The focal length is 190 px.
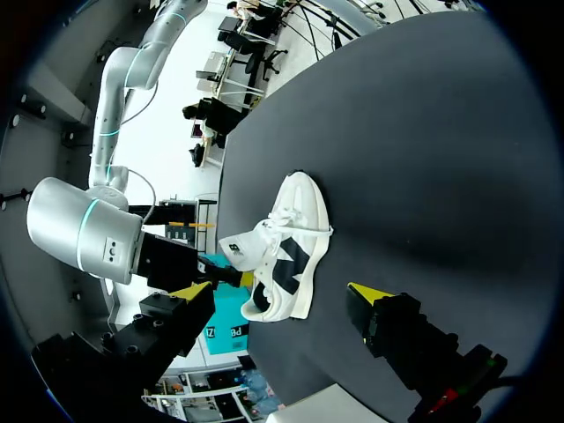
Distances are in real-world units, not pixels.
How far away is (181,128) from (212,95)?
0.810m

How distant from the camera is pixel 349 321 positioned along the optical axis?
0.246 metres

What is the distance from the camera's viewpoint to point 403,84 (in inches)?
6.80

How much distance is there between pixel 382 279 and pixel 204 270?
23.2cm

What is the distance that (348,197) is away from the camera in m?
0.274

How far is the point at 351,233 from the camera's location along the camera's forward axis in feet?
0.871

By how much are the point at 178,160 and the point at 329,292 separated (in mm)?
3247

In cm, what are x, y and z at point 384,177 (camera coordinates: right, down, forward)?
(14.0, -5.2, 21.8)

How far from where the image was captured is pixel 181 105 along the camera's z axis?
2.588 m

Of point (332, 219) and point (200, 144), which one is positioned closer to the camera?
point (332, 219)

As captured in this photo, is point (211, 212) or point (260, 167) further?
point (211, 212)

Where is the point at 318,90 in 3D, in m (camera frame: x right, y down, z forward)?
(0.085, -0.279, 0.338)

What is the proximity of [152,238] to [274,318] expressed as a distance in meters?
0.248

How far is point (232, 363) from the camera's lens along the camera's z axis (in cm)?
227.2

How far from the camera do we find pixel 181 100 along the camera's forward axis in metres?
2.556

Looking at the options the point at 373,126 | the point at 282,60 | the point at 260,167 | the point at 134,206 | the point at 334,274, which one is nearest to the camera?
the point at 373,126

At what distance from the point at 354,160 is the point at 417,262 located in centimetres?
17.4

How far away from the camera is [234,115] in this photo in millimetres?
2195

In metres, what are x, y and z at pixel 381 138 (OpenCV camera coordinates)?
(0.144, -0.110, 0.220)

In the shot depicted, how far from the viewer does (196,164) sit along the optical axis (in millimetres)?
2741

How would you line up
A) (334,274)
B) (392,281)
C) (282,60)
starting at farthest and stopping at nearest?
(282,60) → (334,274) → (392,281)

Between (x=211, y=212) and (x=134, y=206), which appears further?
(x=211, y=212)

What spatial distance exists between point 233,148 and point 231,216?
0.353 meters
